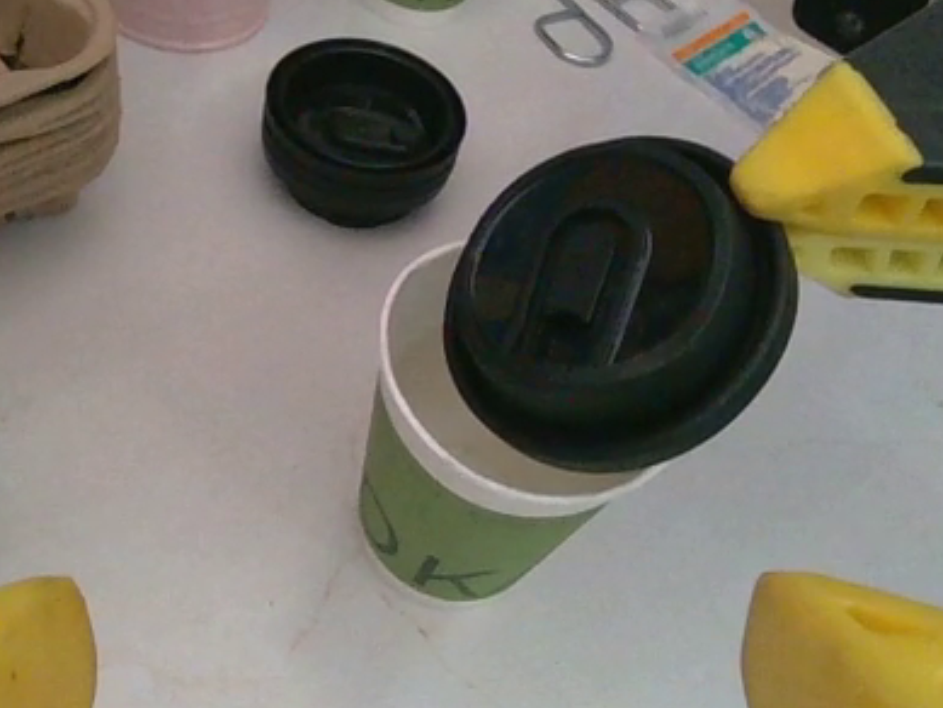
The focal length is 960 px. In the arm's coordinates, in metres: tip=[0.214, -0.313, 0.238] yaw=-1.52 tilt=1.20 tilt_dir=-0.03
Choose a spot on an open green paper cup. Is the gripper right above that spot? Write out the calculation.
Open green paper cup: at (449, 527)
Spot straight below the gripper: below the image
Error right in the image ~ 0.043 m
Error up in the image ~ 0.088 m
Image right, in the arm's axes = (cos(yaw), sin(yaw)) = (cos(-1.52), sin(-1.52)) = (0.051, -0.999)
Image up, in the arm's axes = (-sin(yaw), cos(yaw)) = (0.999, 0.051)
Move = error right * image right + error up * image up = 0.043 * (0.051, -0.999) + 0.088 * (0.999, 0.051) = (0.090, -0.038) m
New position = tip + move = (0.214, -0.313) + (0.090, -0.038) = (0.304, -0.351) m
Length of the move = sqrt(0.090**2 + (-0.038)**2) = 0.098 m
Lined up (within 0.02 m)? 0.098 >= 0.02, so no
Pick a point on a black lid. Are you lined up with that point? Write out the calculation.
Black lid: at (619, 301)
Spot straight below the gripper: below the image
Error right in the image ~ 0.062 m
Error up in the image ~ 0.105 m
Image right, in the arm's axes = (cos(yaw), sin(yaw)) = (cos(-1.52), sin(-1.52)) = (0.051, -0.999)
Image up, in the arm's axes = (-sin(yaw), cos(yaw)) = (0.999, 0.051)
Move = error right * image right + error up * image up = 0.062 * (0.051, -0.999) + 0.105 * (0.999, 0.051) = (0.108, -0.057) m
New position = tip + move = (0.214, -0.313) + (0.108, -0.057) = (0.322, -0.370) m
Length of the move = sqrt(0.108**2 + (-0.057)**2) = 0.122 m
Lined up (within 0.02 m)? 0.122 >= 0.02, so no
